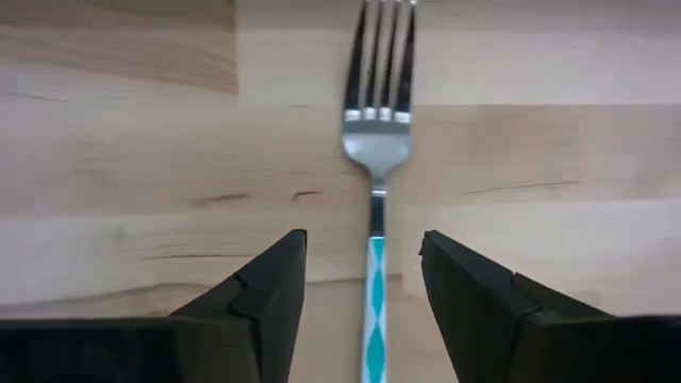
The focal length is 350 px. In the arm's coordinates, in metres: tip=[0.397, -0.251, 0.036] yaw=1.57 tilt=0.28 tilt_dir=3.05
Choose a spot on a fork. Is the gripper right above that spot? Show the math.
Fork: pixel (375, 160)
Spot straight below the gripper: (360, 223)
Error right in the picture ≈ 0.006 m
Error up in the picture ≈ 0.028 m
Picture right, in the arm's axes = (cos(yaw), sin(yaw)) = (cos(1.57), sin(1.57)) = (0.001, 1.000)
Picture up, in the arm's axes = (-sin(yaw), cos(yaw)) = (-1.000, 0.001)
Move = error right × picture right + error up × picture up = 0.006 × (0.001, 1.000) + 0.028 × (-1.000, 0.001) = (-0.028, 0.006) m
Goal = tip + move = (0.397, -0.251) + (-0.028, 0.006) = (0.369, -0.245) m
Length of the move = √((-0.028)² + 0.006²) = 0.029 m
Lined up (within 0.02 m)? 0.029 ≥ 0.02, so no
